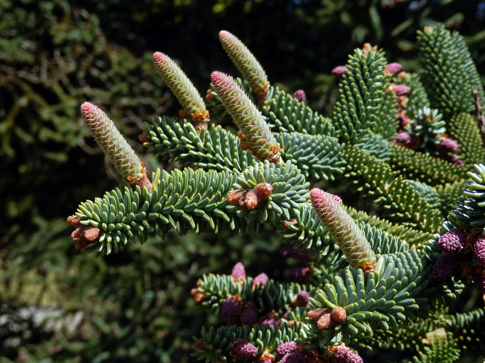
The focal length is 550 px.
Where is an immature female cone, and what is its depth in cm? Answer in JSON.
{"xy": [114, 147], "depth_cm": 25.0}
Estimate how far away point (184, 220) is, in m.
0.261
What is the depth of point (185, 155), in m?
0.302
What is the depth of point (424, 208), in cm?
31.2
